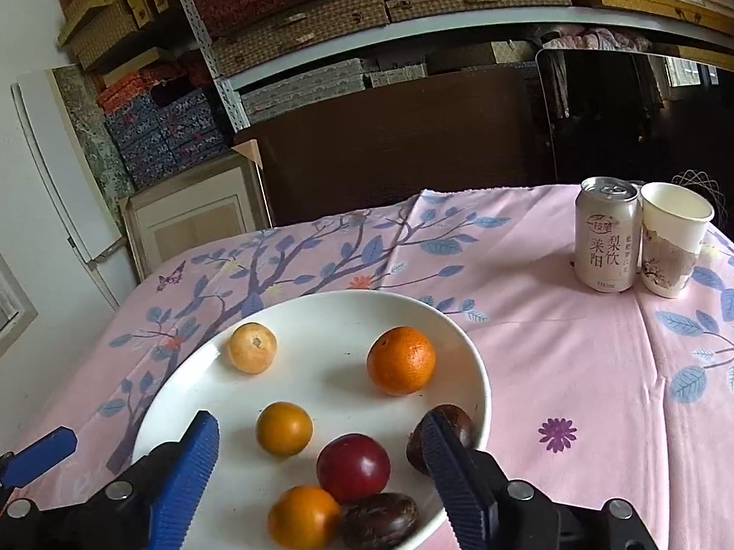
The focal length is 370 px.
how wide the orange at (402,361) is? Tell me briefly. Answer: Looks like 2 inches.
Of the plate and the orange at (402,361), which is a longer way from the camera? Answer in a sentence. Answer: The plate is deeper.
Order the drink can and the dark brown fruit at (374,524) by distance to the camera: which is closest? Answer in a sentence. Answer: It's the dark brown fruit.
